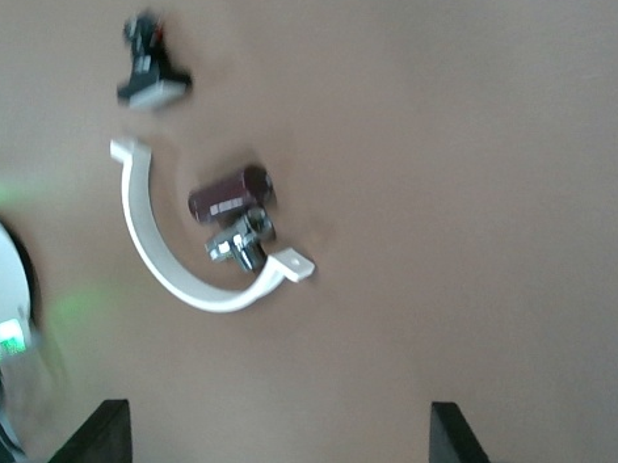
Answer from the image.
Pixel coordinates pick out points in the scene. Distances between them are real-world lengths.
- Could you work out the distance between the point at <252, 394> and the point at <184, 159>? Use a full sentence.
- The estimated distance from the point at <184, 159> to the point at <252, 394> is 0.210 meters.
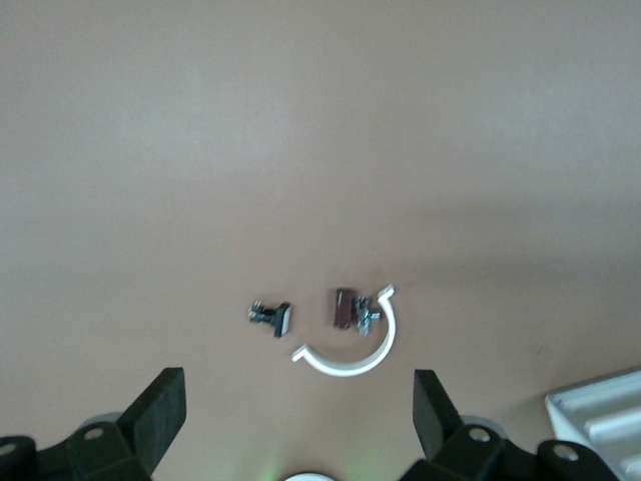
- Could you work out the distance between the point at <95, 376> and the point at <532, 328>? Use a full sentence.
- The estimated distance from the point at <532, 328> to the point at <95, 376> is 0.752 meters.
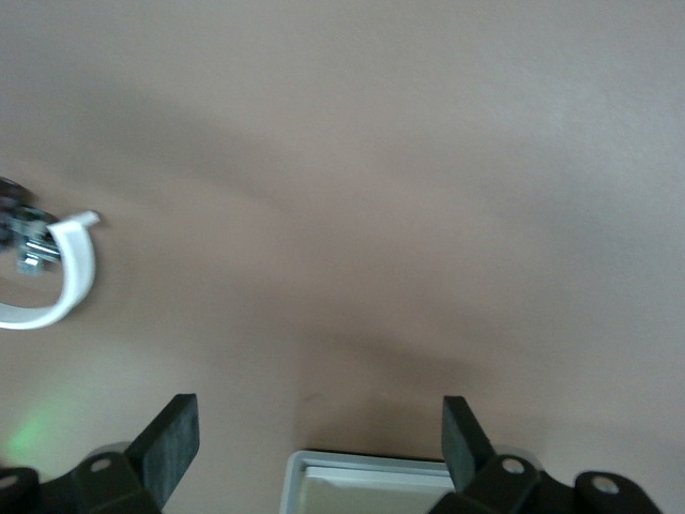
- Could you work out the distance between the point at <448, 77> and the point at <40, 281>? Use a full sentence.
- The estimated distance from the point at <40, 281> to the point at <448, 77> is 0.400 meters.
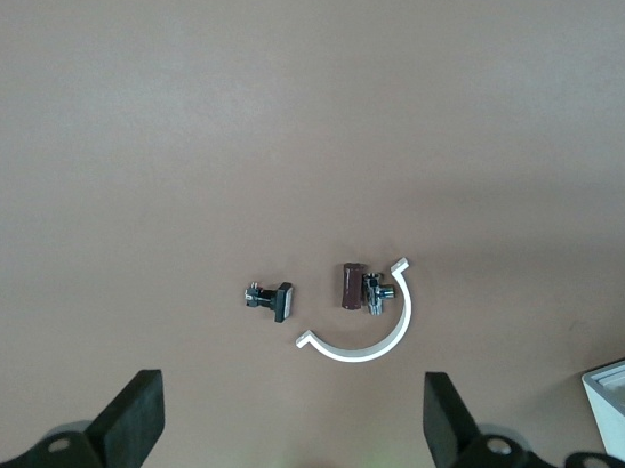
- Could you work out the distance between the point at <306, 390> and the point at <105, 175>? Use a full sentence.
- The estimated distance from the point at <105, 175> to the point at <306, 390> is 0.430 meters.
